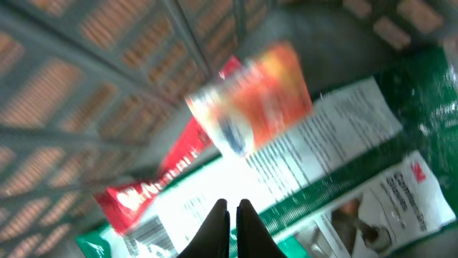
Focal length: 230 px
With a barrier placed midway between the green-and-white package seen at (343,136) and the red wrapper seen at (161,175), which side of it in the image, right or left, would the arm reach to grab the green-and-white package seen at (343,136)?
right
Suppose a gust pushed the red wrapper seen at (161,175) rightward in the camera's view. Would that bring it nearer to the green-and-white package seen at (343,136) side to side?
yes
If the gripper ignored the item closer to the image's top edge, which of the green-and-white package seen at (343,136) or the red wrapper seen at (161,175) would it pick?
the red wrapper
